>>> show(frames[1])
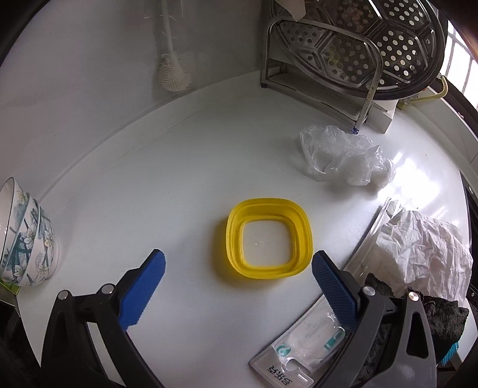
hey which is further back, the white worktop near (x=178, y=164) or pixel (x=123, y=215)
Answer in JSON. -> {"estimate": "white worktop near (x=178, y=164)"}
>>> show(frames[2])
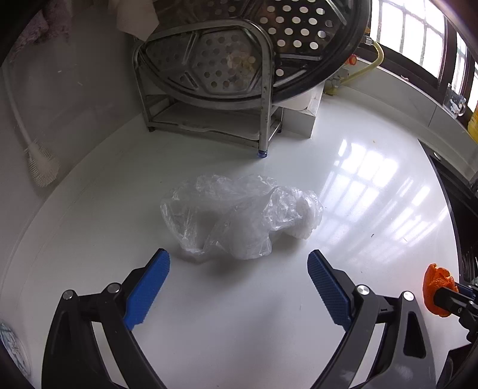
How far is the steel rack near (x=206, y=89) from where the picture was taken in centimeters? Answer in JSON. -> {"estimate_cm": 19.8}
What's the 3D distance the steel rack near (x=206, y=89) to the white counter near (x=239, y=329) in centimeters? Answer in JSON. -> {"estimate_cm": 25.4}
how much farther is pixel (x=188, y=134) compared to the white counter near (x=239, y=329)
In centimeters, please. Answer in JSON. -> {"estimate_cm": 15.5}
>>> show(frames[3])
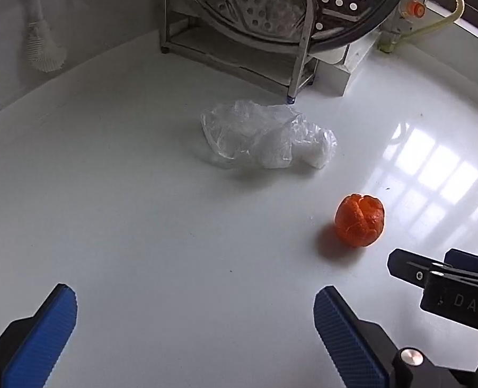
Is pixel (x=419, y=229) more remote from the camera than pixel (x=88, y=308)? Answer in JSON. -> {"estimate": true}
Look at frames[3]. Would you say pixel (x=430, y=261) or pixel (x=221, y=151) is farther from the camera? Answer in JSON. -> {"estimate": "pixel (x=221, y=151)"}
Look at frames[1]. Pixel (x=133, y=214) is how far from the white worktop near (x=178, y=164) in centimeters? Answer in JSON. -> {"estimate_cm": 8.1}
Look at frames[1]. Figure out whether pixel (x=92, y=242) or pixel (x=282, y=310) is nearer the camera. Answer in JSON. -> {"estimate": "pixel (x=282, y=310)"}
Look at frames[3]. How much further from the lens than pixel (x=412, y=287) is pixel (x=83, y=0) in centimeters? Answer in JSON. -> {"estimate_cm": 3.9}
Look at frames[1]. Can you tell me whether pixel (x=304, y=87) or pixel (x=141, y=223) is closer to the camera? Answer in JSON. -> {"estimate": "pixel (x=141, y=223)"}
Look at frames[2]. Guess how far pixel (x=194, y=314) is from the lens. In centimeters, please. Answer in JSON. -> {"estimate_cm": 12.0}
